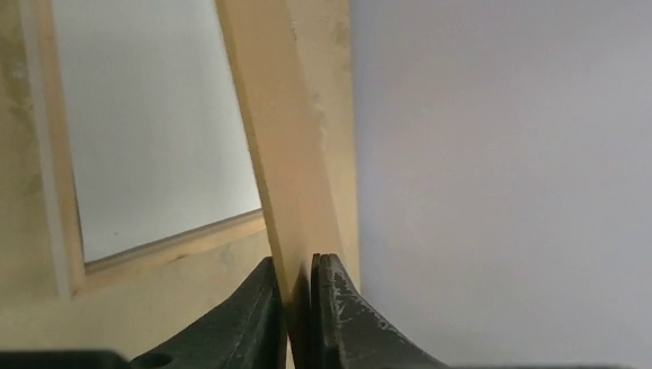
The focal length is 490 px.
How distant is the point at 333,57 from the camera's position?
815mm

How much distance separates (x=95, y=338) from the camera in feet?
1.48

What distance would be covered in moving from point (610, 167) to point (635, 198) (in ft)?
0.19

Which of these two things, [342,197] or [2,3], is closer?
[2,3]

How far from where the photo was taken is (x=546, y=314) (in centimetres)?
79.1

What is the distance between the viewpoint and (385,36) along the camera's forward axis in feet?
2.84

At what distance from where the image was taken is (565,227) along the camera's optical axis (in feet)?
2.49

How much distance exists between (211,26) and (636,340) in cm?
75.9

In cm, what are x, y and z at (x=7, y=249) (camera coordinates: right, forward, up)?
(-25.5, 38.5, -5.2)

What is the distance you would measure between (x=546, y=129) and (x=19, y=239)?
708mm

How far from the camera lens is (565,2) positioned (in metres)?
0.72

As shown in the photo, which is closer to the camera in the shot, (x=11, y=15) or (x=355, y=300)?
(x=355, y=300)

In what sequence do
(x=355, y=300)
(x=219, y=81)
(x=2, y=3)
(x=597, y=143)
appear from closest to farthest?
(x=355, y=300)
(x=2, y=3)
(x=219, y=81)
(x=597, y=143)

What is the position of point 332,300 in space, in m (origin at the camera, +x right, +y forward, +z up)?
(0.001, 0.102, -0.024)

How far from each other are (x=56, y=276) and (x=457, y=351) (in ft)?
2.29

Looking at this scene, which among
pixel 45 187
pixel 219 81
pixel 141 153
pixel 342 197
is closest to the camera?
pixel 45 187

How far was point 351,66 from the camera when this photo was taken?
86.8cm

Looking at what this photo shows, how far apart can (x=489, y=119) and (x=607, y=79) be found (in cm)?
17.8

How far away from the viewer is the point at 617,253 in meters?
0.72

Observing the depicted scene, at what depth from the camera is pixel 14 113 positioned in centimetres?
38.6

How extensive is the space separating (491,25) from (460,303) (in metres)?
0.48

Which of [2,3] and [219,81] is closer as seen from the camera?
[2,3]

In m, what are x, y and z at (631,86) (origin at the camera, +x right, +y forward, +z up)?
(0.439, 0.687, 0.142)
